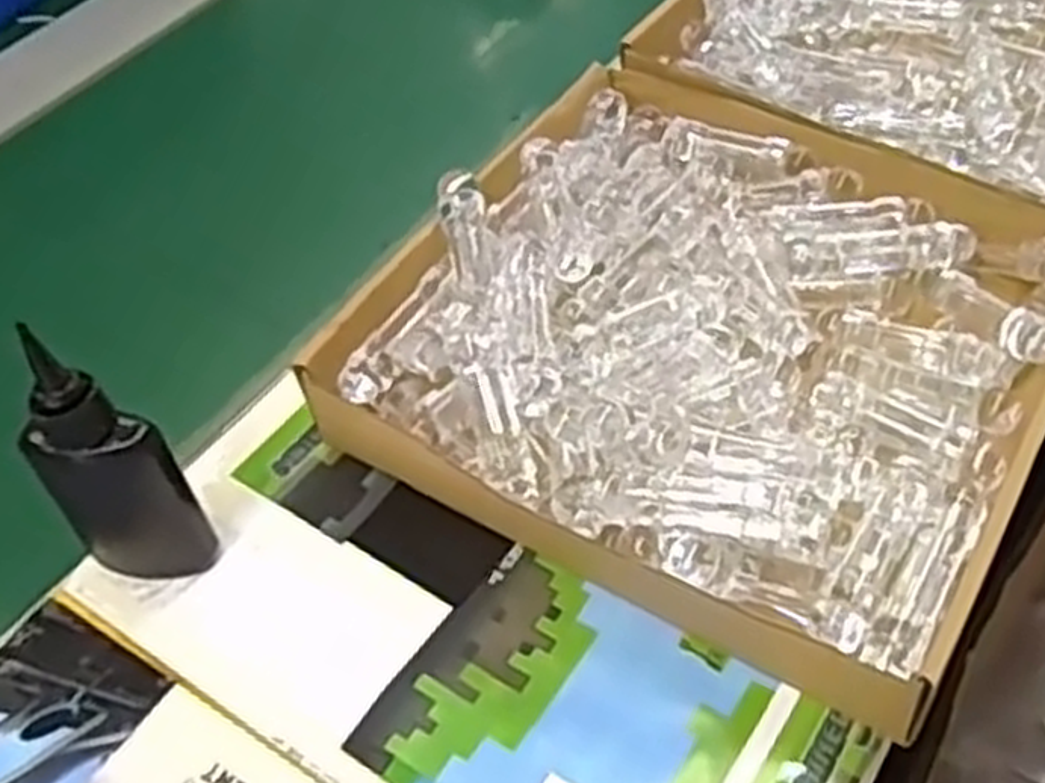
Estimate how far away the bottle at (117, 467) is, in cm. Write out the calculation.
Edges: (18, 324), (189, 576)
Real size ≈ 12.3 cm
Size in the image = √((189 − 18)² + (576 − 324)²) = 305 px
Focal length ≈ 1160 px
Depth = focal length × real size / size in the image = 1160 × 12.3 / 305 = 46.8 cm
